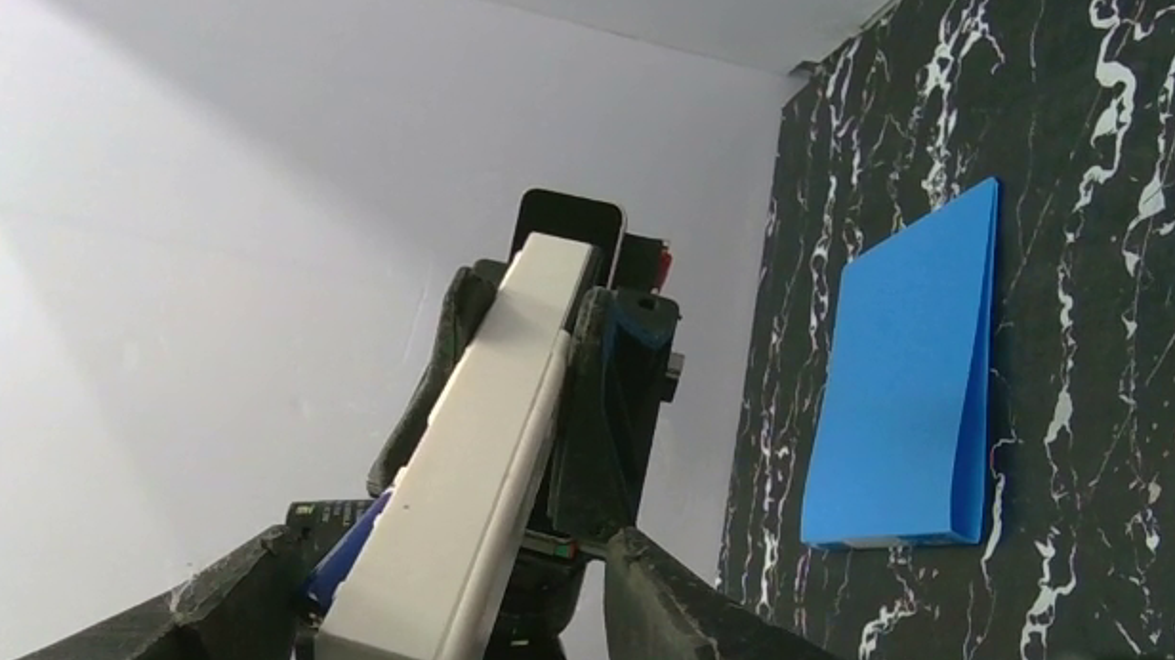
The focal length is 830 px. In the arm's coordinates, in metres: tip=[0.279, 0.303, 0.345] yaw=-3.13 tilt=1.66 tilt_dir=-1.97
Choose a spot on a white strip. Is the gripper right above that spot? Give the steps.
White strip: at (409, 622)
Going straight down, the gripper lands at: (448, 548)
Offset right in the image ~ 0.004 m
Offset up in the image ~ -0.028 m
Image right, in the arm's axes = (cos(yaw), sin(yaw)) = (cos(-3.13), sin(-3.13)) = (-1.000, -0.012)
Image up, in the arm's axes = (-sin(yaw), cos(yaw)) = (0.012, -1.000)
Move = offset right * image right + offset up * image up = 0.004 * (-1.000, -0.012) + (-0.028) * (0.012, -1.000) = (-0.004, 0.028) m
Target = tip + move = (0.279, 0.303) + (-0.004, 0.028) = (0.275, 0.331) m
Distance to move = sqrt((-0.004)**2 + 0.028**2) = 0.028 m
Lined up (within 0.02 m)? 0.028 >= 0.02, so no
